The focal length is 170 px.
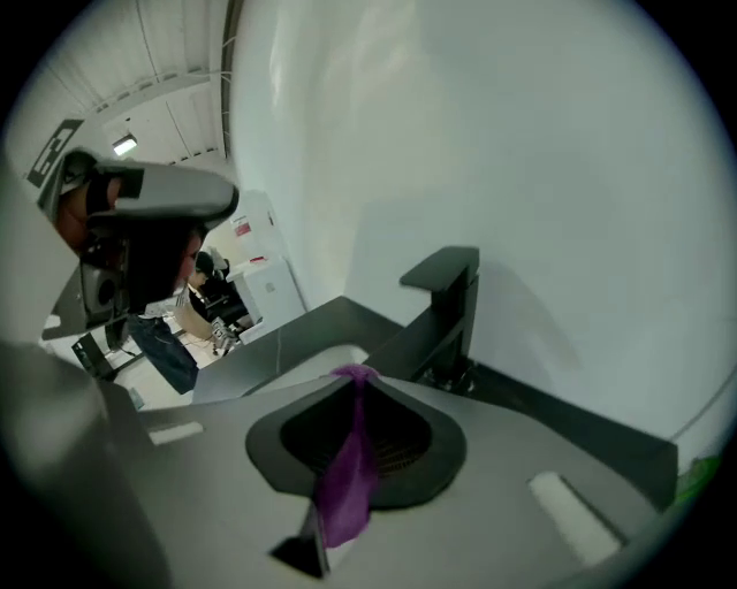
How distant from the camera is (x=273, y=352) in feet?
1.221

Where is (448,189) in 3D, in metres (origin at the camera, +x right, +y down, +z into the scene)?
(0.095, -0.123, 0.178)

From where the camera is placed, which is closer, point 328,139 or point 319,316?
point 328,139

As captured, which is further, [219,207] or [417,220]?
[417,220]

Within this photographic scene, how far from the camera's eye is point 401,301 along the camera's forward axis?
344mm

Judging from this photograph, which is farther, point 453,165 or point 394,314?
point 394,314

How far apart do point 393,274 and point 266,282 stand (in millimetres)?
956

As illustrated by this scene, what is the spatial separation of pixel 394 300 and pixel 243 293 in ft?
5.694

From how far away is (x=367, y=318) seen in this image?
43.0cm

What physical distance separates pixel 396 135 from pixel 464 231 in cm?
16.1

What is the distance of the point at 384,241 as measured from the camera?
30.7 centimetres

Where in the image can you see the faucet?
(445,305)

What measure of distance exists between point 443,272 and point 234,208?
0.164m

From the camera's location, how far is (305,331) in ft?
1.382

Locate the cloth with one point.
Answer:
(344, 483)

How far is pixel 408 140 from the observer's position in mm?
181

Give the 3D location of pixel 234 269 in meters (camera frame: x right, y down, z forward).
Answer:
(-1.552, -0.262, 1.714)

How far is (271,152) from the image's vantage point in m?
0.568

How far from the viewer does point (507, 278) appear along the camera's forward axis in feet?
0.551
